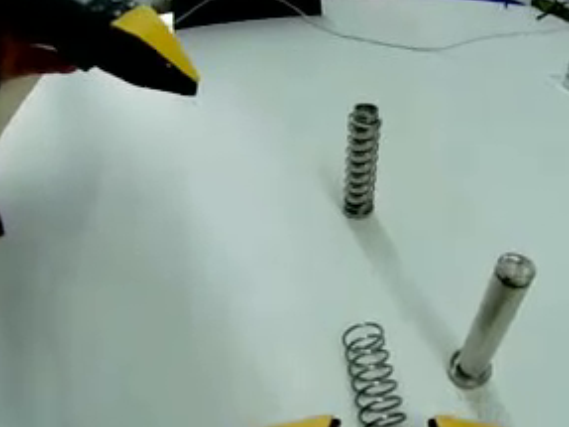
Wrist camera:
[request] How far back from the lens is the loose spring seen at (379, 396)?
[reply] around 13.2cm
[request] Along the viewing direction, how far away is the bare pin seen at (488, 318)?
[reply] around 10.8cm
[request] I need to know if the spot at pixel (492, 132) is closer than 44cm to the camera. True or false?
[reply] true
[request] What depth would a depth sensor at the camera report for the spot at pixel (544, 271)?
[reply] around 16.9cm
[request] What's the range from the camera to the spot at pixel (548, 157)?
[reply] around 25.0cm
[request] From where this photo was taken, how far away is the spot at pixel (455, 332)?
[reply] around 15.0cm
